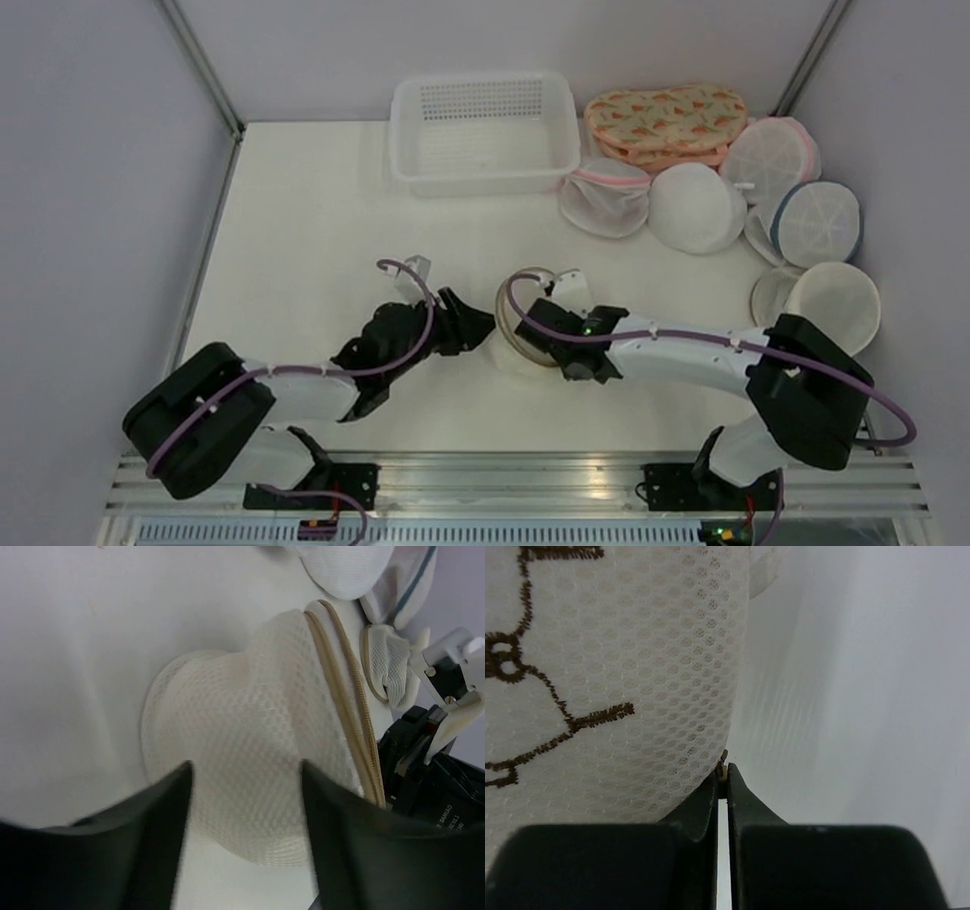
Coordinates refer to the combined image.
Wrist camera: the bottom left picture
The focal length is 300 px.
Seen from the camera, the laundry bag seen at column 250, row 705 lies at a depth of 16 centimeters.
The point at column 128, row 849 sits 7 centimeters from the camera.
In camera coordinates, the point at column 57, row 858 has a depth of 5 centimeters.
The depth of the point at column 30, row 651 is 16 centimeters.
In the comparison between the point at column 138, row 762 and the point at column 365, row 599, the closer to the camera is the point at column 138, row 762.
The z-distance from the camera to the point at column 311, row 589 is 43 centimeters.
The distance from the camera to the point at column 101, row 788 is 17 centimeters.
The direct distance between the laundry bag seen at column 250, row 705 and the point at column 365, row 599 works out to 48 centimeters.
